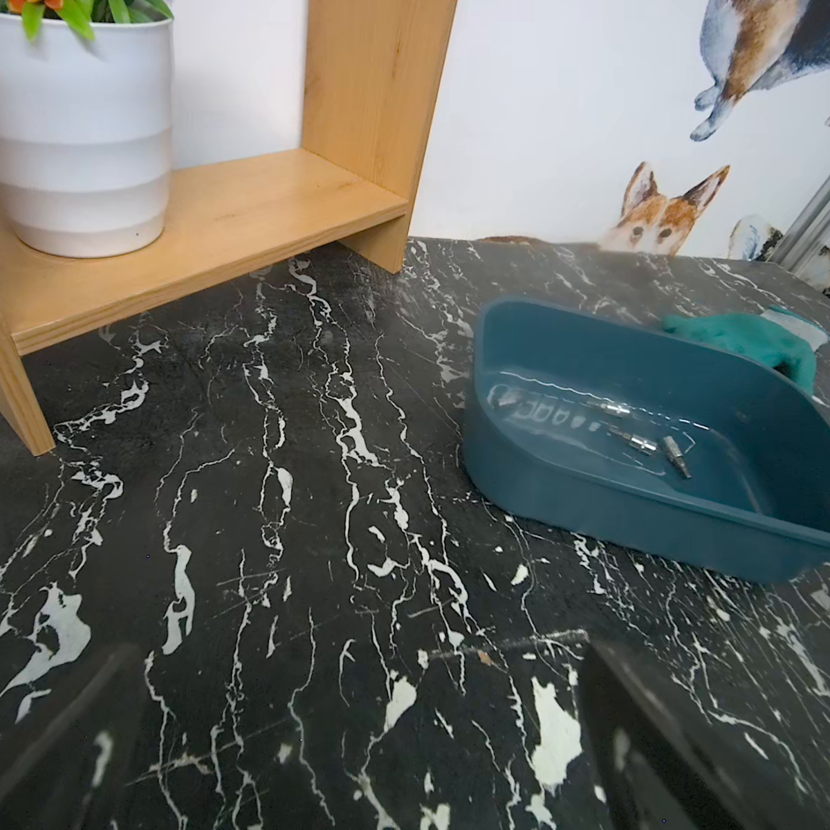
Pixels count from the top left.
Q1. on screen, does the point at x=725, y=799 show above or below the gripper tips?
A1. below

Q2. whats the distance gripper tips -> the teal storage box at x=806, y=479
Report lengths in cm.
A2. 36.9cm

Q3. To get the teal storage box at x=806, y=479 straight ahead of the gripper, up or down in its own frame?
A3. down

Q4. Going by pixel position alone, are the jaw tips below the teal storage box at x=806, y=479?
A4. yes

